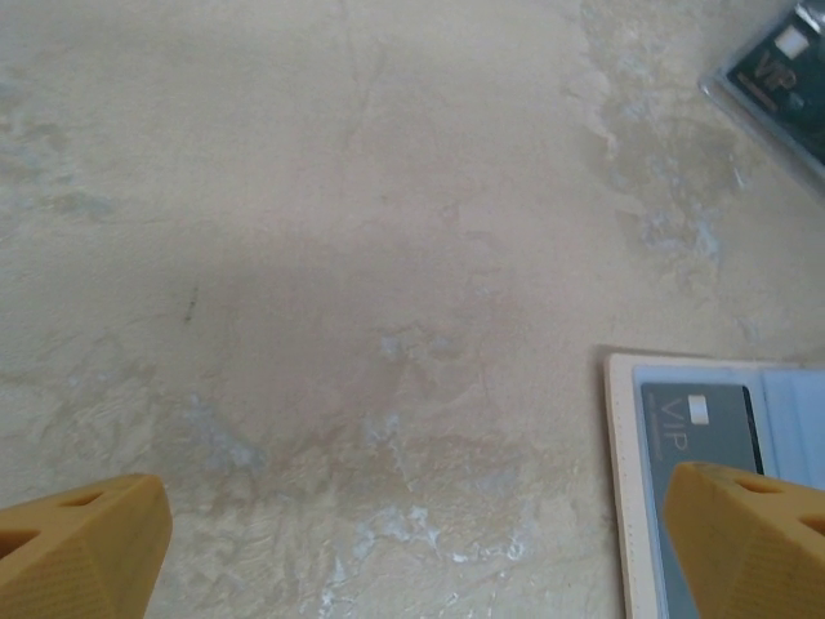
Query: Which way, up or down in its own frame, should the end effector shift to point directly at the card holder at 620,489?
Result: down
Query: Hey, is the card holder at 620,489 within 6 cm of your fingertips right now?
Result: no
